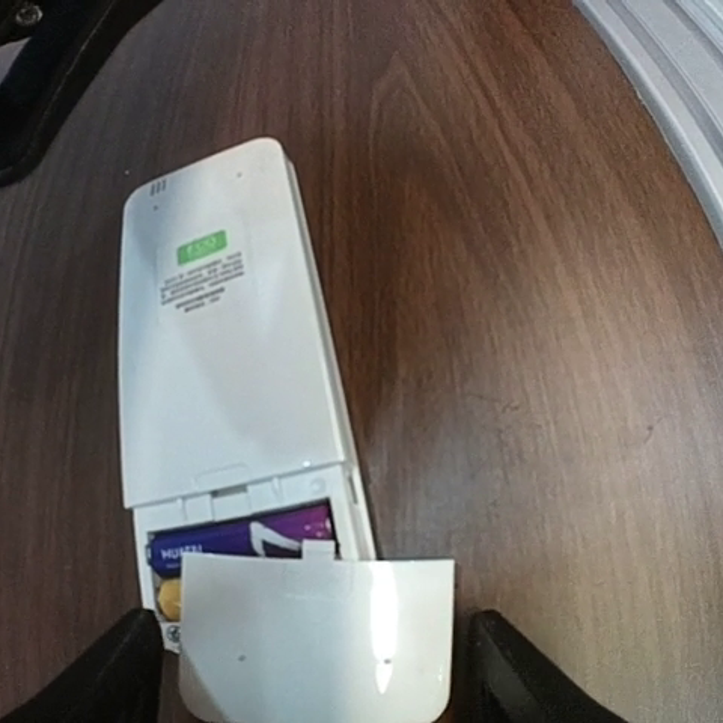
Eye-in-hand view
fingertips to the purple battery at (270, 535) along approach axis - 16 mm.
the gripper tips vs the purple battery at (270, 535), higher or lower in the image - Lower.
